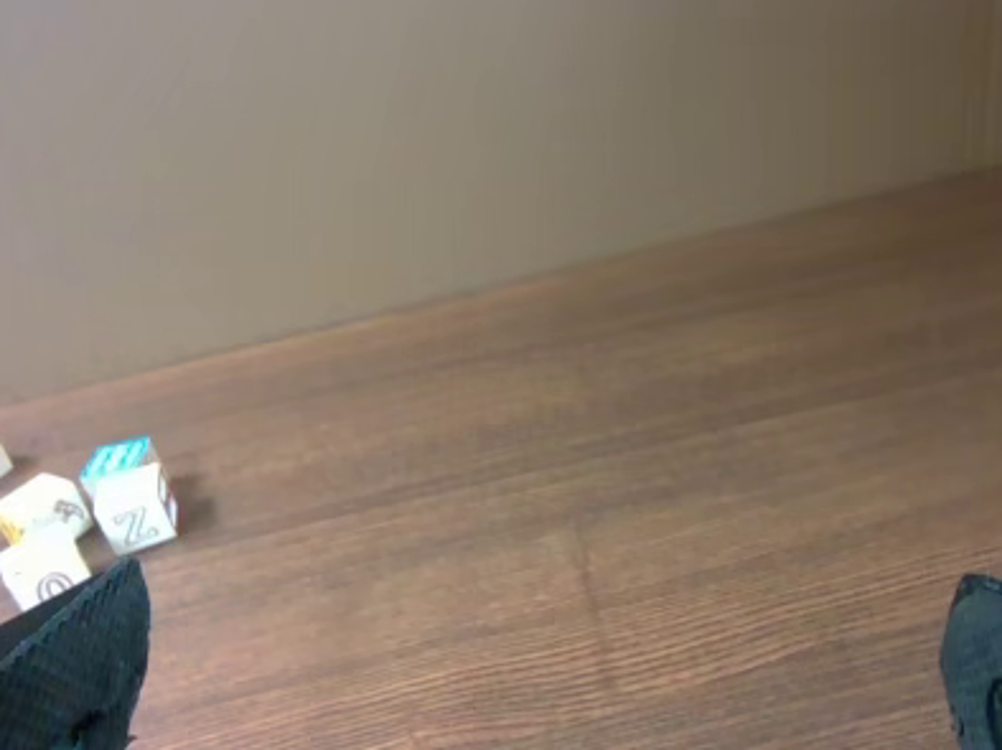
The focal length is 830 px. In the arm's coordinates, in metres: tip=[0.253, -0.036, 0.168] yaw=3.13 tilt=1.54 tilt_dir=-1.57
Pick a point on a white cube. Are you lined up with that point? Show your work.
White cube: at (41, 504)
Where the gripper would land if lowered straight down: below the picture
Gap right in the picture ≈ -0.290 m
Gap up in the picture ≈ 0.259 m
Picture right, in the arm's axes = (cos(yaw), sin(yaw)) = (cos(3.13), sin(3.13)) = (-1.000, 0.012)
Picture up, in the arm's axes = (-sin(yaw), cos(yaw)) = (-0.012, -1.000)
Move = gap right * picture right + gap up * picture up = -0.290 * (-1.000, 0.012) + 0.259 * (-0.012, -1.000) = (0.287, -0.262) m
Goal = tip + move = (0.253, -0.036) + (0.287, -0.262) = (0.540, -0.298) m
Distance to move = sqrt(0.287^2 + (-0.262)^2) = 0.389 m
Lined up (within 0.02 m)? 0.389 >= 0.02, so no
